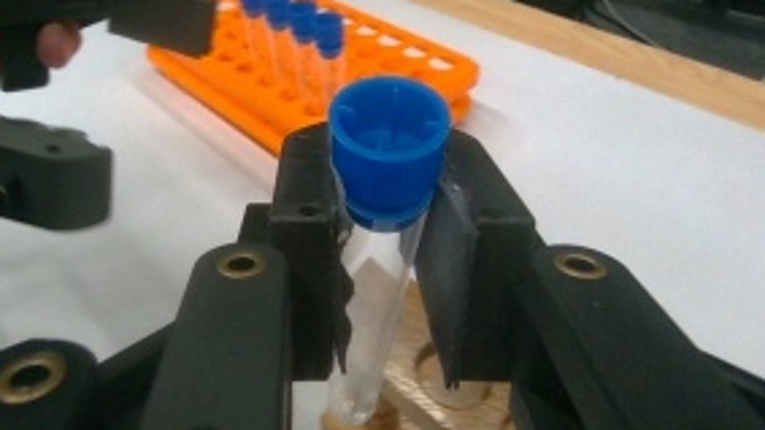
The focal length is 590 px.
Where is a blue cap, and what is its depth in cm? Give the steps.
Position in the image: (387, 114)
Edge pixels: (333, 154), (441, 154)
Apparent span = 441 - 333 = 108 px
Actual span: about 1.2 cm
Distance from the camera = focal length * actual span / apparent span = 590 * 1.2 / 108 = 6.6 cm
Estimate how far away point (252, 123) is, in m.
0.382
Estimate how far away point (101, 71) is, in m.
0.490
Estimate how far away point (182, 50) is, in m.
0.219
